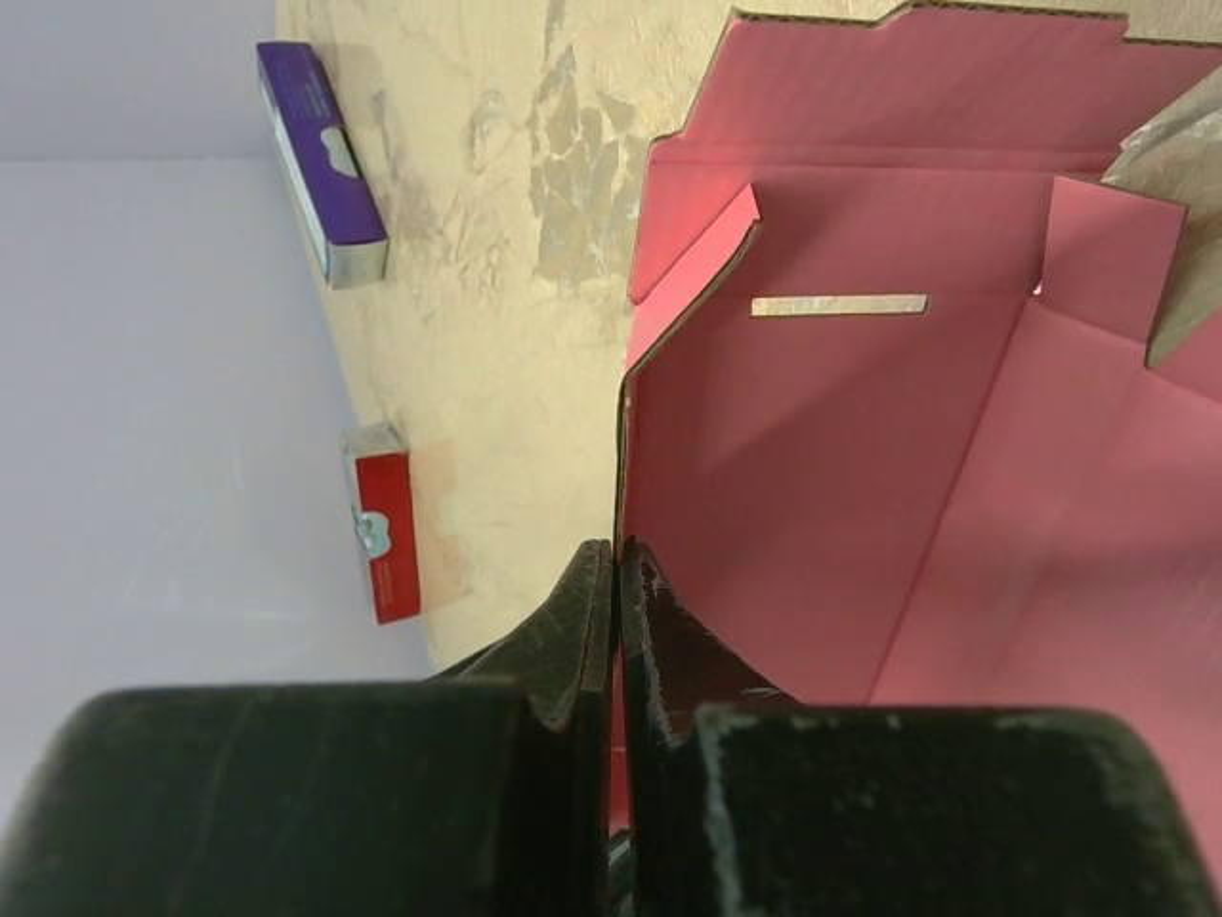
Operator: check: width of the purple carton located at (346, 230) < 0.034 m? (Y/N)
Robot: N
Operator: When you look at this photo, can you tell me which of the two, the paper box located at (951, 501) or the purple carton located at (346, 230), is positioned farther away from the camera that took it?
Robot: That would be the purple carton.
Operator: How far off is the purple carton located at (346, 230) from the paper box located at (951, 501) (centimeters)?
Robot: 45.5 cm or so.
